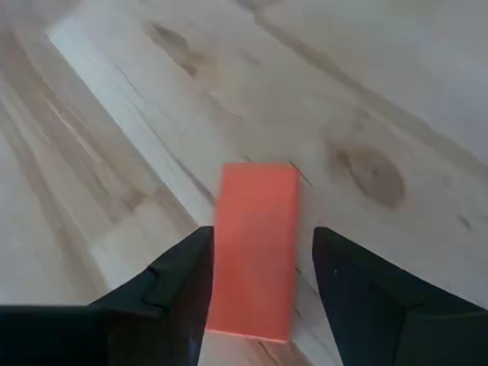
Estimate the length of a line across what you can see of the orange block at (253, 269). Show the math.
Physical size ≈ 6.0 cm
Endpoints: (248, 337), (261, 164)
Size in the image = √((261 - 248)² + (337 - 164)²) = 173 px
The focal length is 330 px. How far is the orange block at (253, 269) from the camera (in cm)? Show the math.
Depth = focal length × physical size / size in the image = 330 × 6.0 / 173 = 11.4 cm
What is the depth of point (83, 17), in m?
0.21
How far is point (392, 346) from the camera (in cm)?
6.4
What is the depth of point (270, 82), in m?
0.16
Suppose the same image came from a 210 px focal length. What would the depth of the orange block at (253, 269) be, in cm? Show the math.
Depth = focal length × physical size / size in the image = 210 × 6.0 / 173 = 7.3 cm
